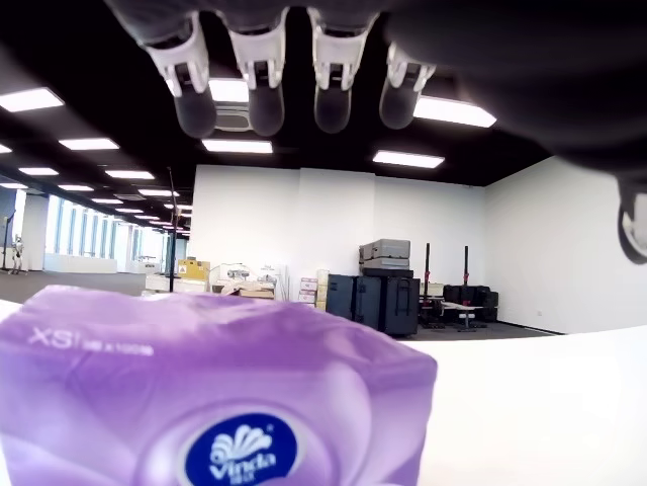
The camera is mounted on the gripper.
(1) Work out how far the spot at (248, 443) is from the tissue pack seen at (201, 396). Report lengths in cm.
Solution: 1.6 cm
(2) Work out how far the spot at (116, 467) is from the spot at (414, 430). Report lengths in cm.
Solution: 8.0 cm
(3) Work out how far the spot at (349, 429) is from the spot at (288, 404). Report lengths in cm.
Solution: 1.9 cm
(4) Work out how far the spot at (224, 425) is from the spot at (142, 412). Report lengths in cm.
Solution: 1.9 cm
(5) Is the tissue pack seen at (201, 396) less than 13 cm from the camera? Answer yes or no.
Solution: yes
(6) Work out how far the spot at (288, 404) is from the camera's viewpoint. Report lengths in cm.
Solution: 9.3 cm
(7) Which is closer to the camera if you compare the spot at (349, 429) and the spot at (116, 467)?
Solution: the spot at (116, 467)
